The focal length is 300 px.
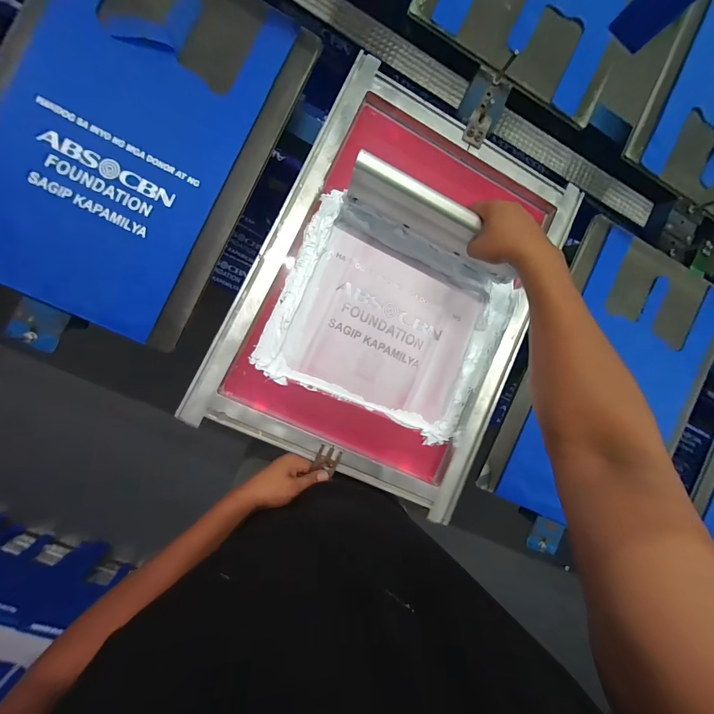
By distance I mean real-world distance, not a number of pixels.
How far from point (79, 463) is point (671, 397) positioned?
223.6 centimetres

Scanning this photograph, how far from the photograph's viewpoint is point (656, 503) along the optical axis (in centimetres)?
23.1

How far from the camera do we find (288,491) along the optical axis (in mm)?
442

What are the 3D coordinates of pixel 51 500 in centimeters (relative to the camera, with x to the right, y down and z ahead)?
(-135.6, 63.9, 134.9)

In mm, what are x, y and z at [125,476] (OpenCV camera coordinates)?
(-1141, 591, 1500)

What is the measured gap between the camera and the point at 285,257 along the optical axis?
48.9 centimetres

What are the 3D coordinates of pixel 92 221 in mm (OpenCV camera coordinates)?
(-419, -215, 482)

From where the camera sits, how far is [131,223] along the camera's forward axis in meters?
0.490

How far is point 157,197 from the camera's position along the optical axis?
1.618 feet

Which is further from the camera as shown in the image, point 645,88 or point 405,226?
point 645,88

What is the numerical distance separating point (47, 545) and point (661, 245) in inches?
87.94

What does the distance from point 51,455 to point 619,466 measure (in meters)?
2.111

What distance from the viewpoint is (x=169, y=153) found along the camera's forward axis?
0.495 metres

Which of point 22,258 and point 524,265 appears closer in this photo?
point 524,265

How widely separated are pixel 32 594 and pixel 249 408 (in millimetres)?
1323

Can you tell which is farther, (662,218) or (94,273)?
(662,218)

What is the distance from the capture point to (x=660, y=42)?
2.071ft

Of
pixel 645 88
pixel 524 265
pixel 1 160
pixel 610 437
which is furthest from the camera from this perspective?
pixel 645 88

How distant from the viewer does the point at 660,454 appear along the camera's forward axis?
26.7 cm

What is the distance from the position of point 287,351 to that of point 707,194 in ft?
3.064

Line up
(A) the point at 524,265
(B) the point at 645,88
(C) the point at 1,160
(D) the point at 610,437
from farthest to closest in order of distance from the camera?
1. (B) the point at 645,88
2. (C) the point at 1,160
3. (A) the point at 524,265
4. (D) the point at 610,437

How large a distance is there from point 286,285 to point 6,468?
1.779 meters

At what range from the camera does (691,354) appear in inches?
26.01
